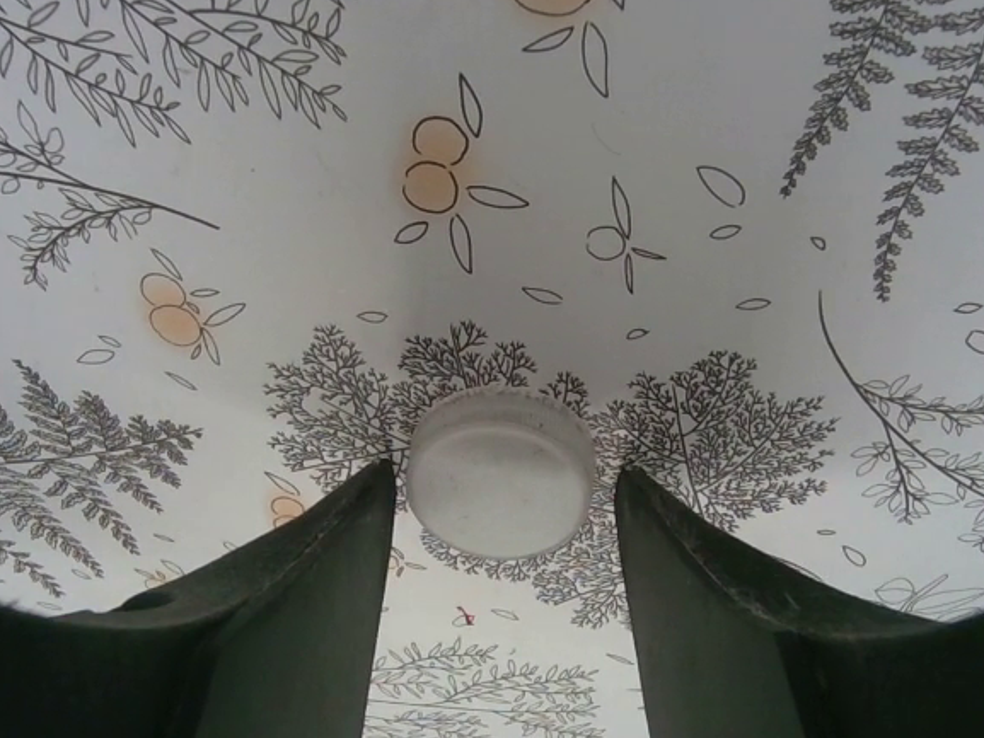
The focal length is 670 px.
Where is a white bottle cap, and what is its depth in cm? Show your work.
Location: (503, 472)
Edge pixels: (409, 459), (592, 488)
Size in the image = sqrt((592 - 409)^2 + (488 - 459)^2) = 185 px
Actual size: about 3.8 cm
Distance = focal length * actual size / size in the image = 670 * 3.8 / 185 = 13.8 cm
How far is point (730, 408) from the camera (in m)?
0.135
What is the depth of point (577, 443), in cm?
13.8
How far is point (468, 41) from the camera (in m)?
0.100
